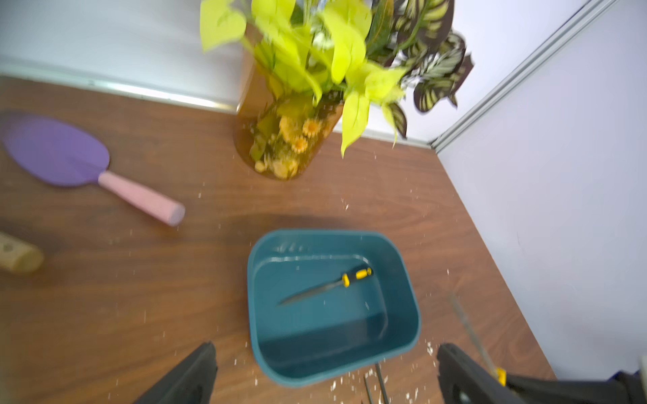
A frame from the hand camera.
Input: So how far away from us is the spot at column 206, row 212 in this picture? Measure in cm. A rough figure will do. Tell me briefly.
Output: Estimated at 32 cm.
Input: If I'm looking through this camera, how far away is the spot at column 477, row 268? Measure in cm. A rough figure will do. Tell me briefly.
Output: Roughly 59 cm from the viewpoint.
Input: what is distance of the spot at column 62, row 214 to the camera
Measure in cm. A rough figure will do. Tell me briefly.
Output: The spot at column 62, row 214 sits about 25 cm away.
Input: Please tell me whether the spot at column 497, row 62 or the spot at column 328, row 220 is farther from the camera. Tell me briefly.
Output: The spot at column 497, row 62 is further.
